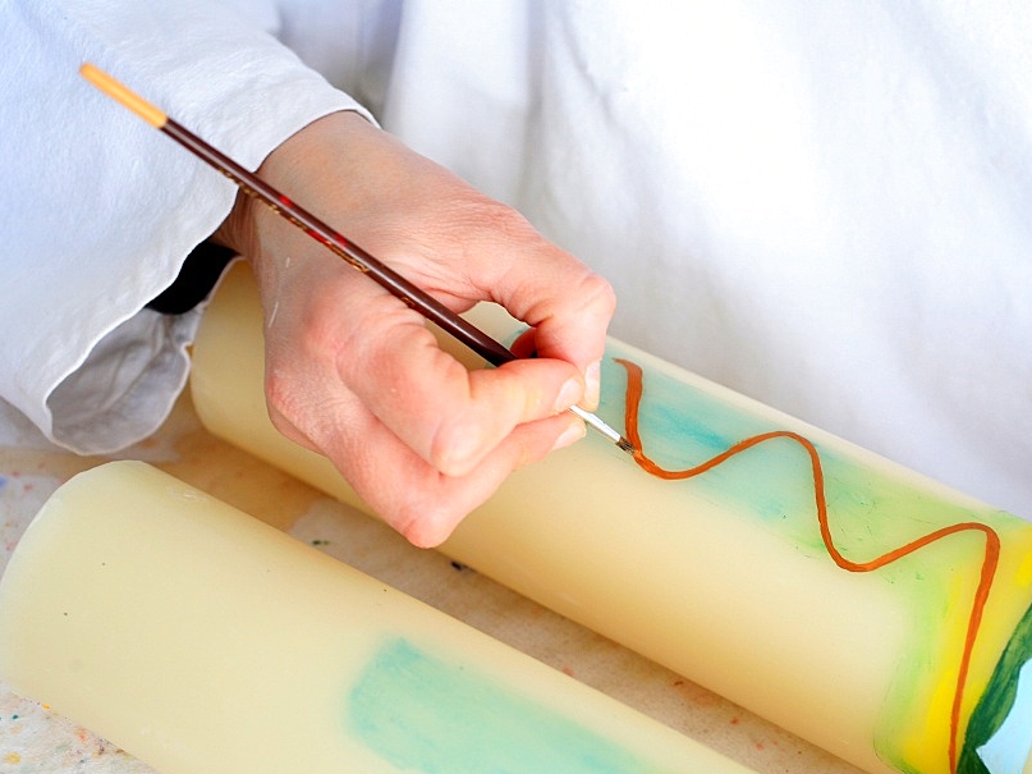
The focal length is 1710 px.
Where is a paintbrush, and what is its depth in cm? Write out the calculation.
Position in the image: (326, 236)
Opposite edges: (85, 67), (633, 450)
Apparent size = √((633 − 85)² + (450 − 67)²) = 669 px
Actual size ≈ 17.0 cm
Depth = focal length × actual size / apparent size = 1710 × 17.0 / 669 = 43.5 cm
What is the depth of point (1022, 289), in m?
0.540
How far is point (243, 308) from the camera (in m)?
0.561
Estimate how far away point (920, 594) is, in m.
0.484
